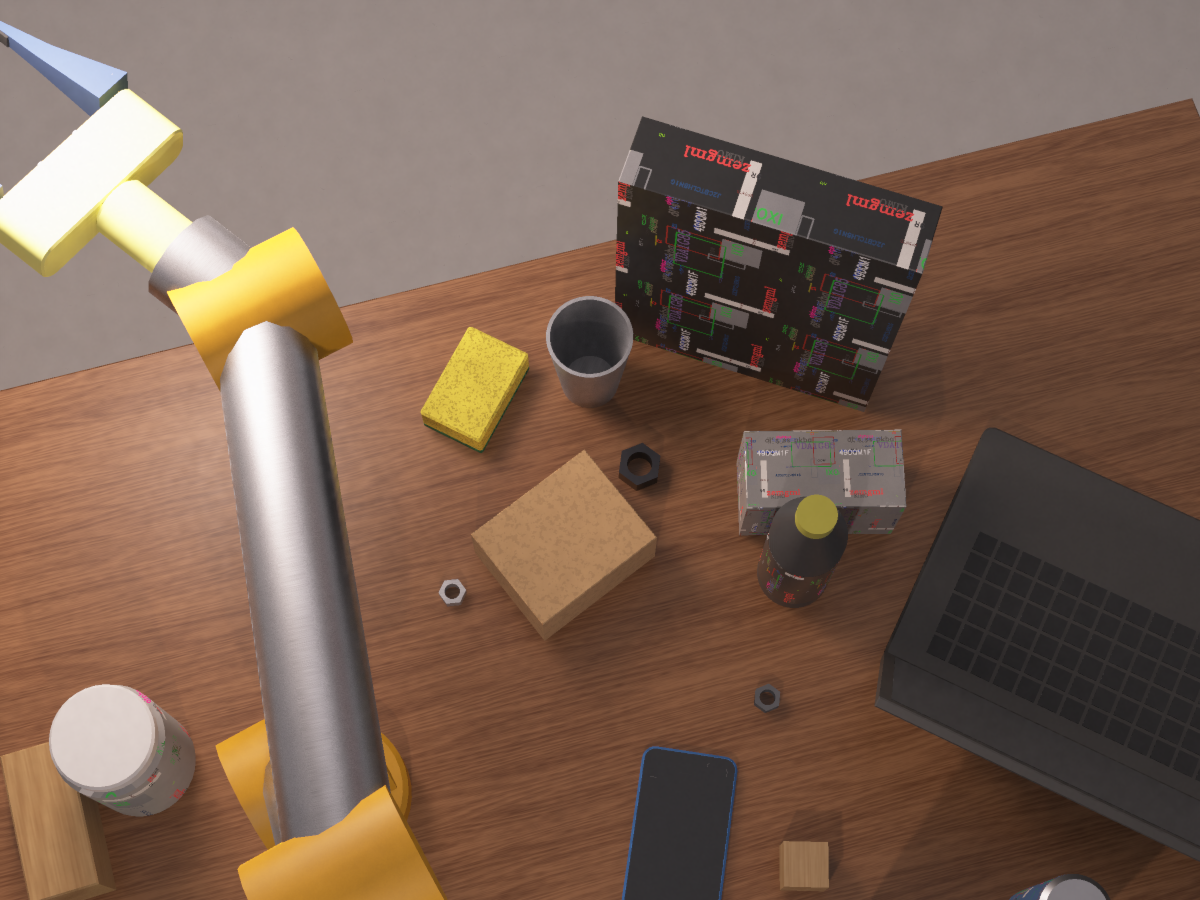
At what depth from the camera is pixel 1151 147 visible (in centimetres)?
163.4

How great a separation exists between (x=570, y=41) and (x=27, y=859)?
1.52 meters

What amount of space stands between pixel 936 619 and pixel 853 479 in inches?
5.45

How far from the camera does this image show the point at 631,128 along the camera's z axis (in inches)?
99.78

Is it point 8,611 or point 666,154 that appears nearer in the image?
point 666,154

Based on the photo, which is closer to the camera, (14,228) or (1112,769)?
(14,228)

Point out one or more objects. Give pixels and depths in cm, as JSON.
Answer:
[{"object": "cube", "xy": [804, 866], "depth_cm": 140.8}, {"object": "cup", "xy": [589, 348], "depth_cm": 155.5}]

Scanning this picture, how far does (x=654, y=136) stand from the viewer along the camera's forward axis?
1310mm

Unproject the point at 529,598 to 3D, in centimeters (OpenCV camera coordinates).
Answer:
(-5.5, 11.5, 144.5)

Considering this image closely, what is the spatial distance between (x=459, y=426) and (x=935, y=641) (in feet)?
1.38

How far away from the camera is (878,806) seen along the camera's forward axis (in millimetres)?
1456

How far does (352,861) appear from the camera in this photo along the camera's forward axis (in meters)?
1.04

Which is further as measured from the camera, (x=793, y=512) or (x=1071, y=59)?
(x=1071, y=59)

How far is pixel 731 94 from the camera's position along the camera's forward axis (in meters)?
2.55

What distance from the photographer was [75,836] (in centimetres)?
139.1

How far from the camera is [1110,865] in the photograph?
144.2 centimetres

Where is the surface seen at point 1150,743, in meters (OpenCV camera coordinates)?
(0.432, 0.230, 1.459)

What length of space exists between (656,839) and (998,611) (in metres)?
0.33
